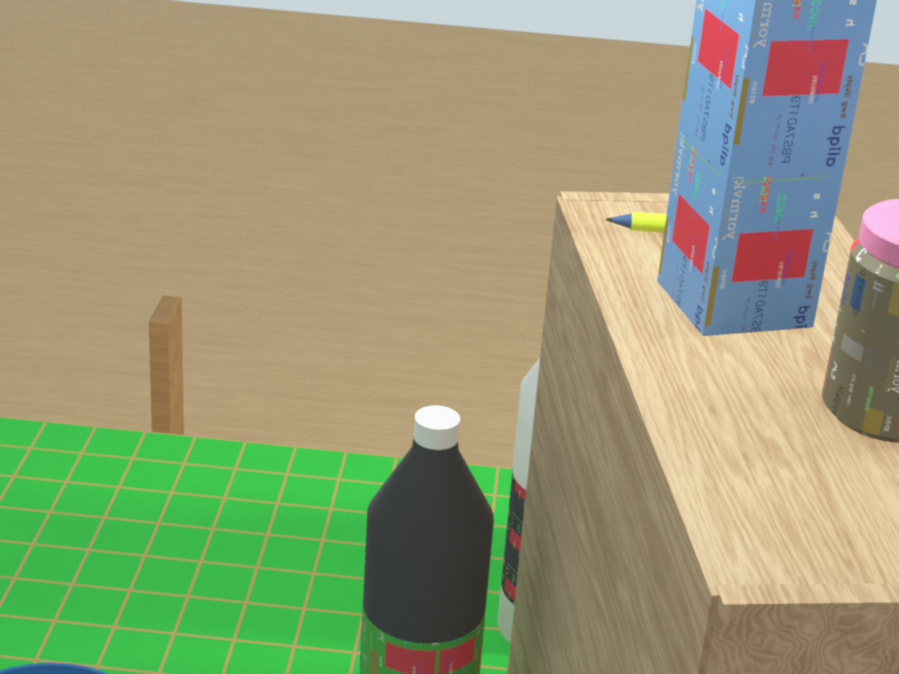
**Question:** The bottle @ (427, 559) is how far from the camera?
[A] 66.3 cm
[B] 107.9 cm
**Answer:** B

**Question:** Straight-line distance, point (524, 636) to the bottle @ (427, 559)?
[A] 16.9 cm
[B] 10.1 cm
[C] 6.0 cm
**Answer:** A

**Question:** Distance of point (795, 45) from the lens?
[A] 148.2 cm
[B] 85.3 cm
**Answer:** B

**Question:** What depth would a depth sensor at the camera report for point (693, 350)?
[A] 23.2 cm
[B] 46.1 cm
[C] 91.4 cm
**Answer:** C

